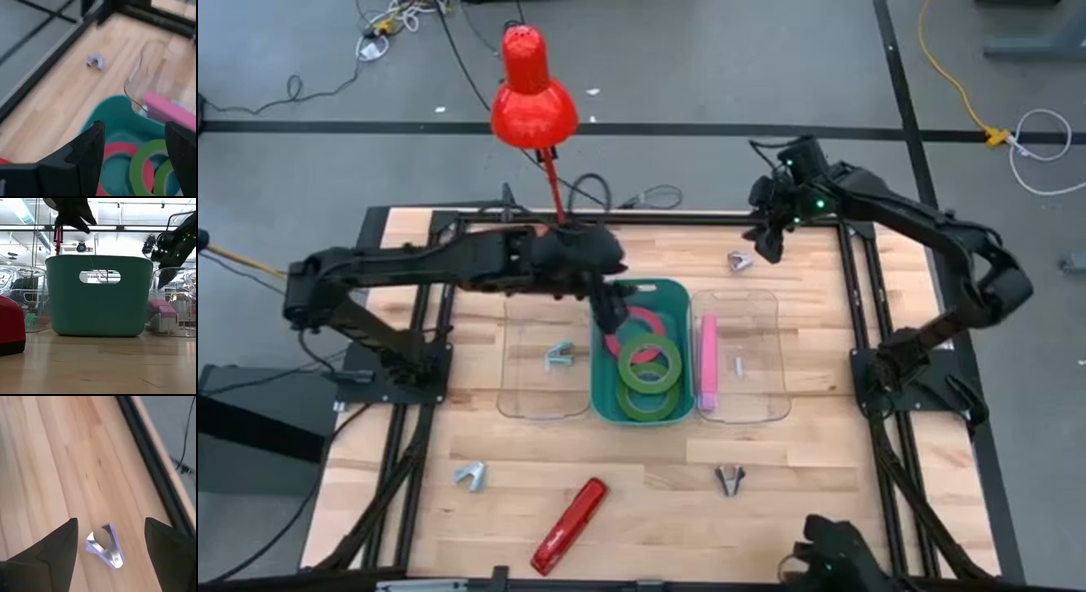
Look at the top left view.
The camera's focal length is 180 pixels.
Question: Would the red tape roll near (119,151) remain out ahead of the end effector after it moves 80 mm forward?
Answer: Yes.

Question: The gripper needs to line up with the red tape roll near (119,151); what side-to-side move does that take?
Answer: 1 cm left.

